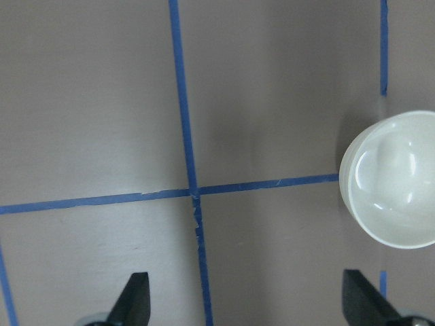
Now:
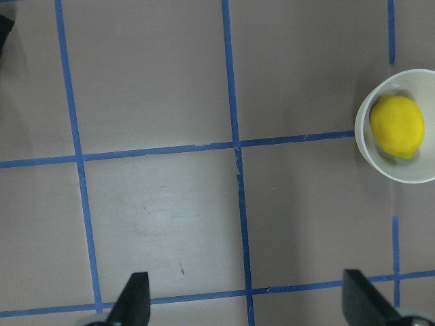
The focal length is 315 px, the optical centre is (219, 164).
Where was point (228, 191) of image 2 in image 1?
[184, 248]
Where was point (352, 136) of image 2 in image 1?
[335, 180]
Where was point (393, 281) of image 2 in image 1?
out of view
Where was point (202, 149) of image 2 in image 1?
[150, 198]
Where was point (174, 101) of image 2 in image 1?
[112, 139]
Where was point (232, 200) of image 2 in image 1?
[189, 258]
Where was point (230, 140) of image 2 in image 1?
[186, 186]
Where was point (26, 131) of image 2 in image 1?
out of view
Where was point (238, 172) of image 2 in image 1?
[197, 226]
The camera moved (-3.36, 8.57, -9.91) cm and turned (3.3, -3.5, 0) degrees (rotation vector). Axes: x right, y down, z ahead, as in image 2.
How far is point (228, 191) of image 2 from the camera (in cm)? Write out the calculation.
Match in image 1: (184, 248)
Lens distortion: small
Without the rotation = (184, 248) rotated by (-3.3, 3.5, 0) degrees = (203, 267)
Disparity in y = 267 − 191 = 76 px
Pixels from centre = 267 − 164 = 103 px
Depth = (focal length × move down − pixels from centre × move ahead) / disparity = (315 × 8.57 − 103 × (-9.91)) / 76 = (2699.55 − (-1020.73)) / 76 = 3720.28 / 76 = 49.0 cm
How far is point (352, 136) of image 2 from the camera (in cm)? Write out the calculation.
Match in image 1: (335, 180)
Lens distortion: small
Without the rotation = (335, 180) rotated by (-3.3, 3.5, 0) degrees = (358, 199)
Disparity in y = 199 − 136 = 63 px
Pixels from centre = 199 − 164 = 35 px
Depth = (focal length × move down − pixels from centre × move ahead) / disparity = (315 × 8.57 − 35 × (-9.91)) / 63 = (2699.55 − (-346.85)) / 63 = 3046.4 / 63 = 48.4 cm
